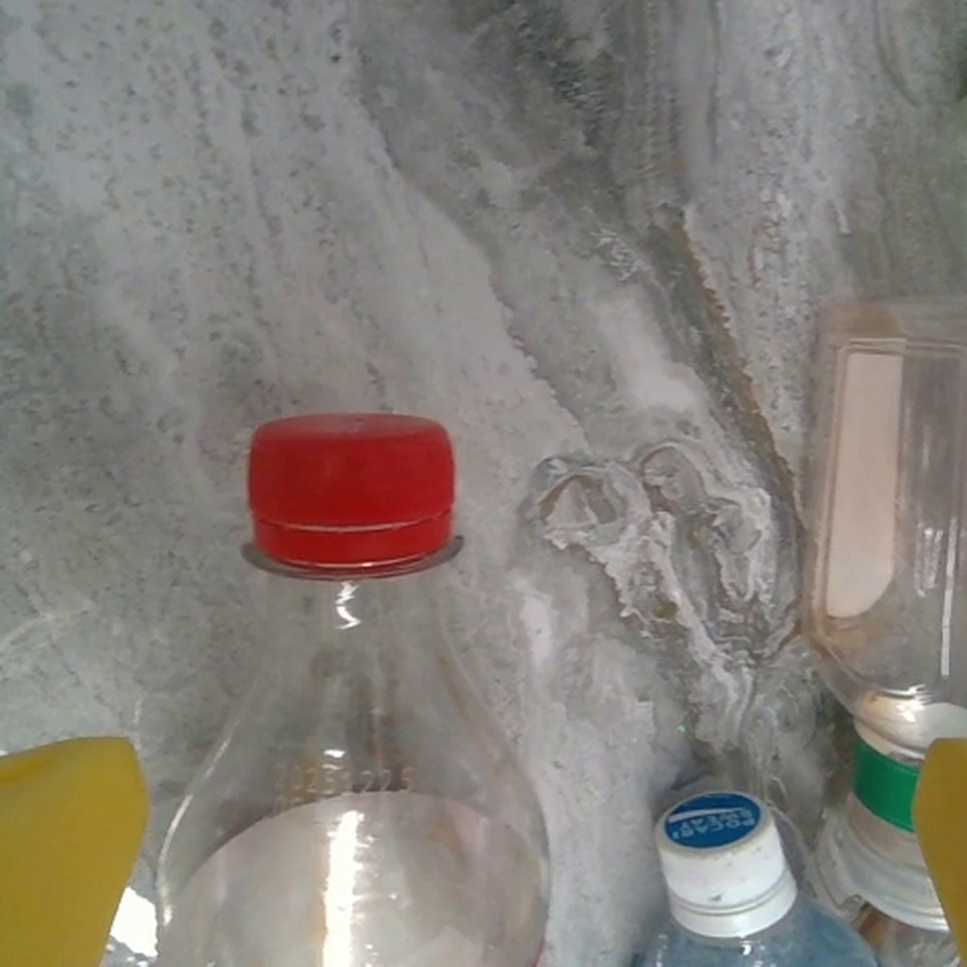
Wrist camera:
> If y coordinates were measured upward from the bottom edge of the photo, which of the white-capped bottle at 722,847 or the red-capped bottle at 351,494 would have the larger y?
the red-capped bottle
> If x increases rightward in the image, is the image x of the red-capped bottle at 351,494 minus the image x of the white-capped bottle at 722,847 negative or positive?
negative
> If the red-capped bottle at 351,494 is tapped gently on its left side as the camera sees it, so it shifts a bit, are the white-capped bottle at 722,847 and the red-capped bottle at 351,494 closer together or further apart afterwards?
closer together
